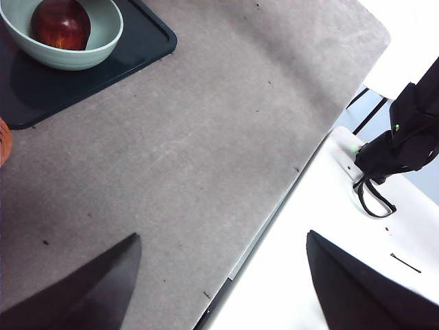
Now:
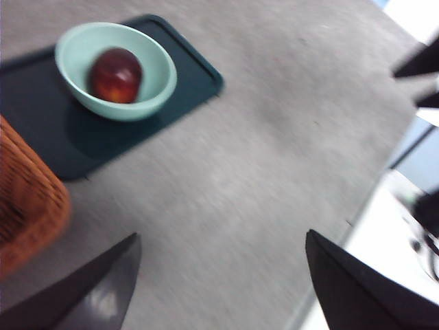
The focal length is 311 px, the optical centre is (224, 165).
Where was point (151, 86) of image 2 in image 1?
[100, 37]
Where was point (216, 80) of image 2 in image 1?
[169, 38]
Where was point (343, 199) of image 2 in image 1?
[293, 151]
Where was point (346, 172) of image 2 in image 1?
[297, 127]
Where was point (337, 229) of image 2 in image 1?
[287, 177]
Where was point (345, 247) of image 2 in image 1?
[294, 193]
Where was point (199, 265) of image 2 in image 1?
[152, 207]
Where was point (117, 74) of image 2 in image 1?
[62, 21]
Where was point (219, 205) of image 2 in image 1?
[172, 155]
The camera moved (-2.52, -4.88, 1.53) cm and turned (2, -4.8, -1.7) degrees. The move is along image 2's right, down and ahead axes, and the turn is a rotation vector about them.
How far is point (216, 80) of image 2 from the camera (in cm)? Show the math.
Same point in image 1: (169, 38)
Lens distortion: small
With the camera's turn undone = (169, 38) rotated by (-2, 4.8, 1.7) degrees = (200, 51)
Parallax in y = 51 - 80 = -29 px
Pixels from centre = 51 - 165 = -114 px
Depth = (focal length · move down - pixels from centre · move ahead) / parallax = (311 · (-4.88) - (-114) · 1.53) / (-29) = (-1517.68 - (-174.42)) / (-29) = -1343.26 / (-29) = 46.3 cm
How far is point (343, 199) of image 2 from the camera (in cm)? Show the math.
Same point in image 1: (293, 151)
Lens distortion: small
With the camera's turn undone = (293, 151) rotated by (-2, 4.8, 1.7) degrees = (321, 164)
Parallax in y = 164 - 199 = -35 px
Pixels from centre = 164 - 165 = -1 px
Depth = (focal length · move down - pixels from centre · move ahead) / parallax = (311 · (-4.88) - (-1) · 1.53) / (-35) = (-1517.68 - (-1.53)) / (-35) = -1516.15 / (-35) = 43.3 cm
